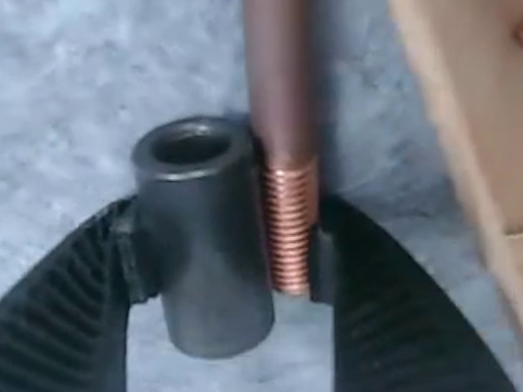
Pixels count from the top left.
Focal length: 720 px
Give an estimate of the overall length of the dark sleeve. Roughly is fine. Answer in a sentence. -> The real-world length of the dark sleeve comes to approximately 4 cm.
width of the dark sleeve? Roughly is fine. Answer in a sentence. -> In reality, the dark sleeve is 2 cm wide.
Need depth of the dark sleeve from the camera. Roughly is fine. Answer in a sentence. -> Seen from the camera, the dark sleeve lies at a depth of 10 cm.
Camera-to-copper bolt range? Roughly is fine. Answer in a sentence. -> The distance between the camera and the copper bolt comes out to 10 cm.
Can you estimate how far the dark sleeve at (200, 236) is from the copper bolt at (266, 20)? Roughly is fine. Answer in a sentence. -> The copper bolt and the dark sleeve sit about 3 cm from each other.
